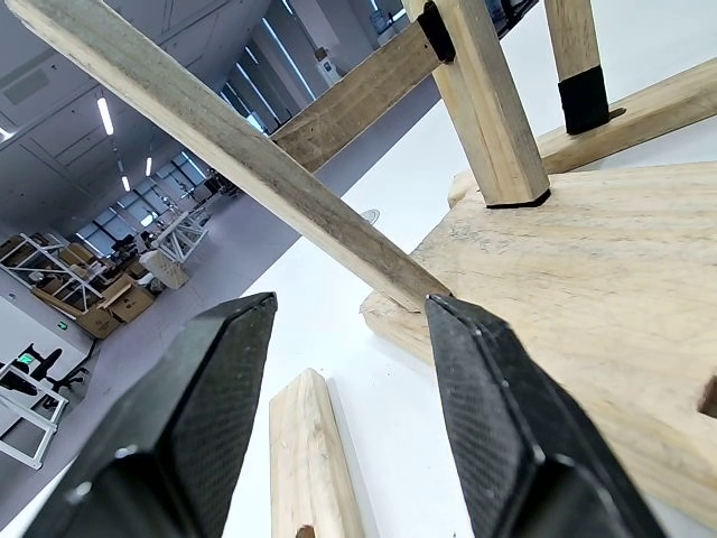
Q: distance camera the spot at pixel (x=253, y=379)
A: approx. 8.5 cm
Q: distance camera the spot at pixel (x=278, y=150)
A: approx. 14.0 cm
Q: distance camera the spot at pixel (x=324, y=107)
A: approx. 15.9 cm
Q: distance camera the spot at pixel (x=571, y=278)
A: approx. 14.7 cm
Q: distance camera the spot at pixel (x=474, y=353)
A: approx. 6.7 cm
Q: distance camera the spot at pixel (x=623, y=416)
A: approx. 10.0 cm
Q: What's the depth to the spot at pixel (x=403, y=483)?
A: approx. 15.2 cm
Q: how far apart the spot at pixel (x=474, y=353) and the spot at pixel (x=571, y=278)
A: approx. 10.7 cm
